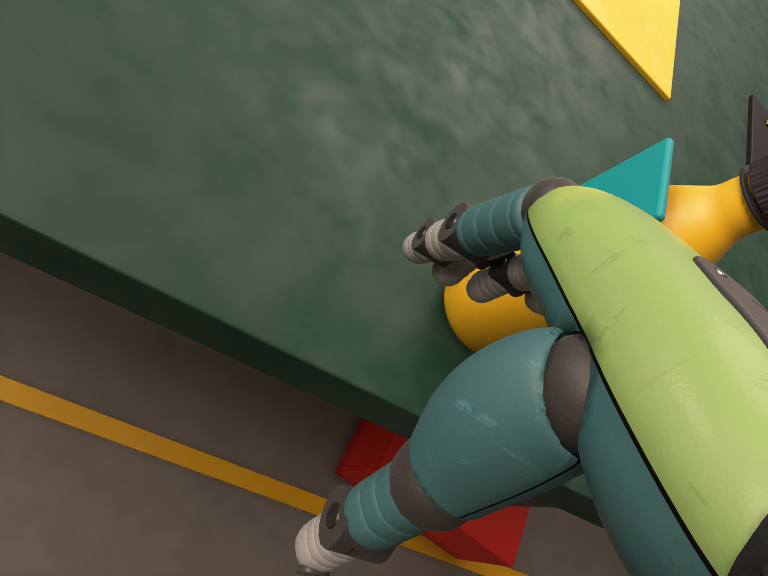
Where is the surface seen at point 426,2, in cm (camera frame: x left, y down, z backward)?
(-3.6, -24.1, -45.4)

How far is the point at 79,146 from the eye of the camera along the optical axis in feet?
0.863

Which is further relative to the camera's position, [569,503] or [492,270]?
[569,503]

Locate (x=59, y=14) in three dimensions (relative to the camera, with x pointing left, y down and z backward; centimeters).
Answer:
(16.8, -14.1, -27.8)

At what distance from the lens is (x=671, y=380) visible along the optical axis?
7.8 centimetres

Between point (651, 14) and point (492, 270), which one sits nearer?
point (492, 270)

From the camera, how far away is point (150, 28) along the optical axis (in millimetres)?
304

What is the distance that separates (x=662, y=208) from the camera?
0.753ft

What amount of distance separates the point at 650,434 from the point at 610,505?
0.042 ft

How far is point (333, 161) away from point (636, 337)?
0.937 ft

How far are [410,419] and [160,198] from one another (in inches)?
7.53

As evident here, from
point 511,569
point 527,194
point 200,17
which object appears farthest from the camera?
point 511,569

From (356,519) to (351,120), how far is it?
0.288m

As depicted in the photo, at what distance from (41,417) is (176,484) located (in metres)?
0.246

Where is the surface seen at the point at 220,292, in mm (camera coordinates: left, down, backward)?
(85, 2, -279)

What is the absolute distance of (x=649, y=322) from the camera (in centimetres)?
8.7

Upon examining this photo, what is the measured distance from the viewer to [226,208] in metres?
0.296

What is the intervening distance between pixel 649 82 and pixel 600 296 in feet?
2.179

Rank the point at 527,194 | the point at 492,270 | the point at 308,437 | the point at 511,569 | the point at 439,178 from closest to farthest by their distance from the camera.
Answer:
the point at 527,194 < the point at 492,270 < the point at 439,178 < the point at 308,437 < the point at 511,569

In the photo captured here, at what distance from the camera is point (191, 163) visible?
293mm

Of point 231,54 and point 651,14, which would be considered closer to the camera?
point 231,54

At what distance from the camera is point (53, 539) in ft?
2.727

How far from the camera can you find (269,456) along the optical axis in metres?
1.050
